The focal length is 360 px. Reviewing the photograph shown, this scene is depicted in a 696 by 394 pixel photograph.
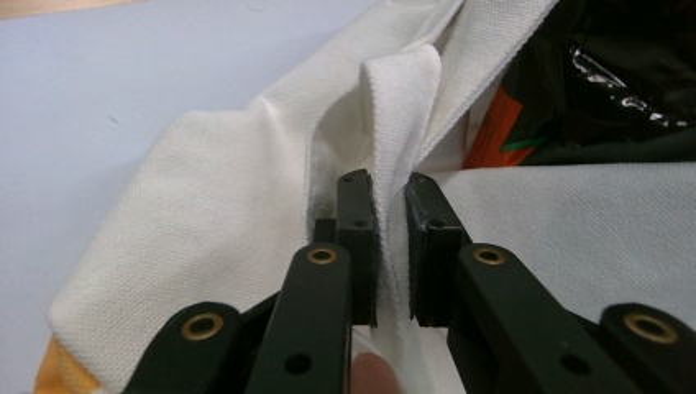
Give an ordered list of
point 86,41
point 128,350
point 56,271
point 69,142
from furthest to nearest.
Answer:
1. point 86,41
2. point 69,142
3. point 56,271
4. point 128,350

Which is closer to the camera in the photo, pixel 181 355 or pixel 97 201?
pixel 181 355

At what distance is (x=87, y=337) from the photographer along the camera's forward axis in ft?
0.281

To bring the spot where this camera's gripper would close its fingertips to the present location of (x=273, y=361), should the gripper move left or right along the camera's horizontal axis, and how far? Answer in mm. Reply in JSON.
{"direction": "left", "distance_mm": 21}

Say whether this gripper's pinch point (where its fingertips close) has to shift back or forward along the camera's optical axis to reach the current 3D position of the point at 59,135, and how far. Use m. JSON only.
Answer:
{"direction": "forward", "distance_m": 0.051}

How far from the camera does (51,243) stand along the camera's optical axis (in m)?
0.138

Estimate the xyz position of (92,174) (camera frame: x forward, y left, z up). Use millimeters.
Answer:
(157, 113, 9)

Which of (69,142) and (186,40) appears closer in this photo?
(69,142)

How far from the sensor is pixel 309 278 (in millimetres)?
67

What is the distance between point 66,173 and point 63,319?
96mm

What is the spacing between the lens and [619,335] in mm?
55

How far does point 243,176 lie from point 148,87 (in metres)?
0.102

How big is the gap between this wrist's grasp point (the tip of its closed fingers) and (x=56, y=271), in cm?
12.3

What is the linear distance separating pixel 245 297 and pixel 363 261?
0.049 metres

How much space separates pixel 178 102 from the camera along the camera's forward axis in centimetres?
18.9

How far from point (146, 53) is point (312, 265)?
19.8 cm

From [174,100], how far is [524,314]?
192 mm

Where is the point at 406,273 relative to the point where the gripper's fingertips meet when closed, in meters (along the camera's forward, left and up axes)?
(-0.021, -0.005, -0.013)

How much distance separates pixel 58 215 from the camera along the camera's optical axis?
0.473ft

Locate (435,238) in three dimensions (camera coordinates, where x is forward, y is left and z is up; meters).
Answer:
(0.077, -0.019, -0.009)

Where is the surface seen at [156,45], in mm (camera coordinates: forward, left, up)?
(210, 113, 90)

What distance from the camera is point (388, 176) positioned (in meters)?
0.093

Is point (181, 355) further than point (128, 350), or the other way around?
point (128, 350)

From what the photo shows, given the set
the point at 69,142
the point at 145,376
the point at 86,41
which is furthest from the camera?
the point at 86,41

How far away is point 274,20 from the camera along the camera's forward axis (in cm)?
24.8

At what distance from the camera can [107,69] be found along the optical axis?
192mm
